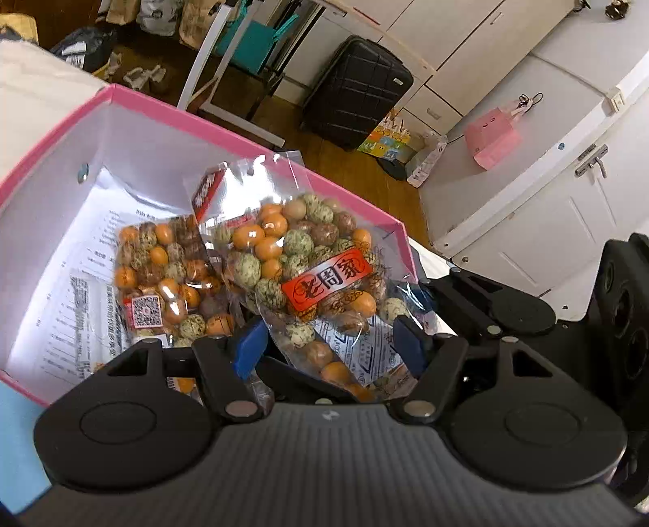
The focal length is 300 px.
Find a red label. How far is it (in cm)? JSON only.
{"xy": [312, 279], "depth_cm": 13.0}
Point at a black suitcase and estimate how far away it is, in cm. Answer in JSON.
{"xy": [357, 89], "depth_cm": 117.6}
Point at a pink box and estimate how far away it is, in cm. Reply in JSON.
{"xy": [170, 113], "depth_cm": 17.8}
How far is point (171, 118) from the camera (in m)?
0.181
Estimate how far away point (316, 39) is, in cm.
113.9
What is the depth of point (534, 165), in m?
1.011
